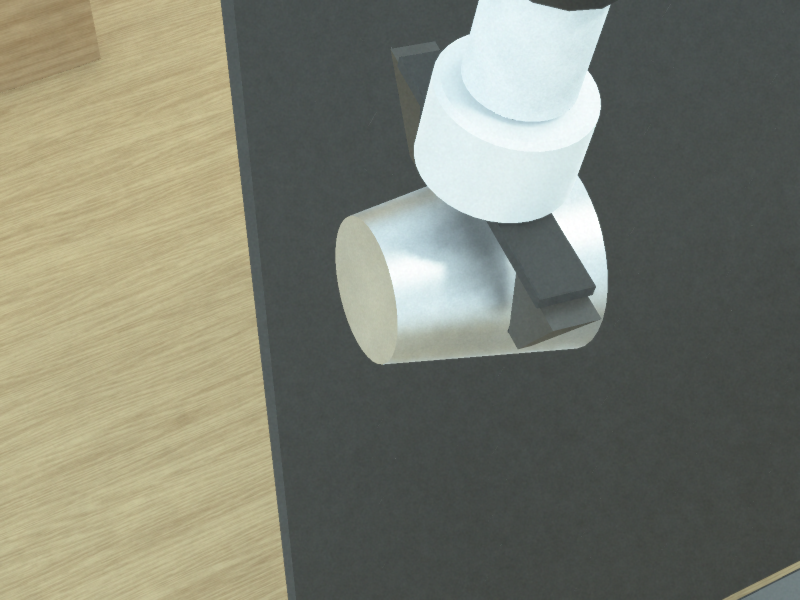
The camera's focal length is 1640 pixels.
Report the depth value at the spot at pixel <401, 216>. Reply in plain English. Its depth is about 63.3 cm.
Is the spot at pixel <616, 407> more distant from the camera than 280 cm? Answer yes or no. no
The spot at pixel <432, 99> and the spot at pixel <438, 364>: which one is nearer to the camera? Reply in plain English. It's the spot at pixel <432, 99>.
